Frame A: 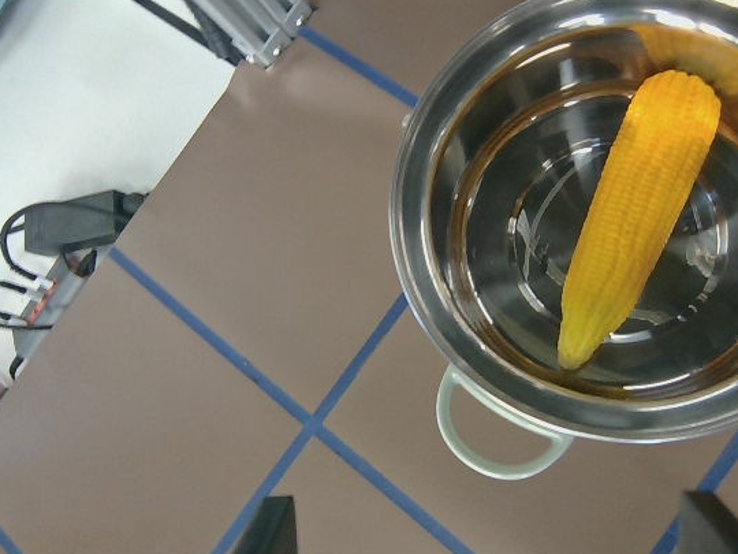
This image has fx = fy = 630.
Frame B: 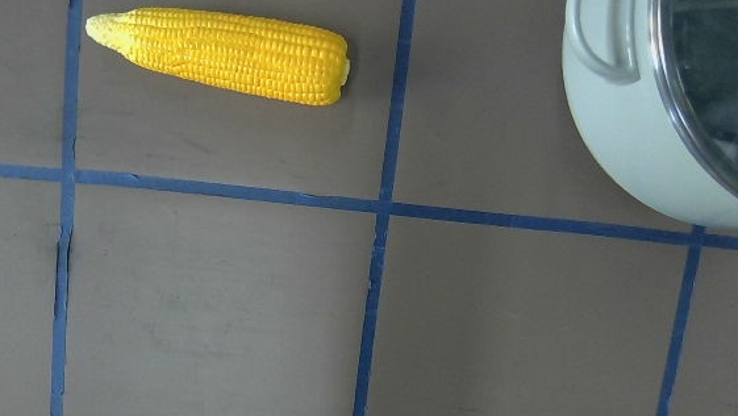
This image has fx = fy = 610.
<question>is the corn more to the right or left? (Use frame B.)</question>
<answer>left</answer>
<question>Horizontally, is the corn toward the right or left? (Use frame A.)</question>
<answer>right</answer>
